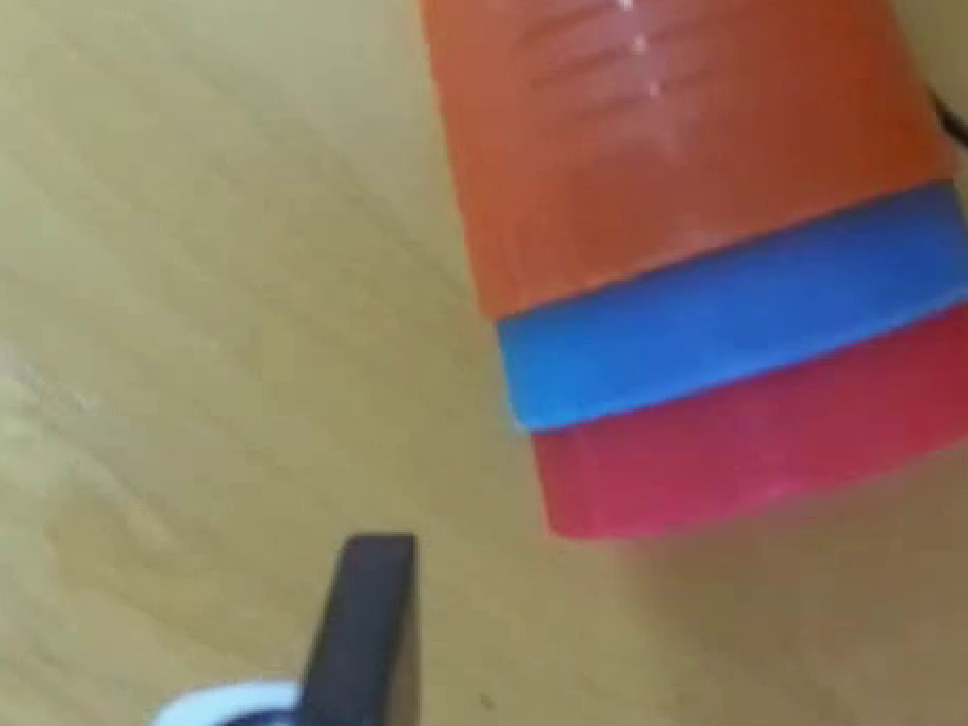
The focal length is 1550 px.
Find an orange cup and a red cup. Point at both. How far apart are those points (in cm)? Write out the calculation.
Orange cup: pixel (686, 102), depth ≈ 20.5 cm
Red cup: pixel (770, 440), depth ≈ 20.5 cm
Difference across the image ≈ 4.6 cm
Depth difference = 20.5 − 20.5 = 0.0 cm
Distance = √(difference across the image² + depth difference²) = √(4.6² + 0.0²) = 4.6 cm
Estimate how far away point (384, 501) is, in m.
0.297
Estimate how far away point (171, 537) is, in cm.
30.5
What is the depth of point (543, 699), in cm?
30.3
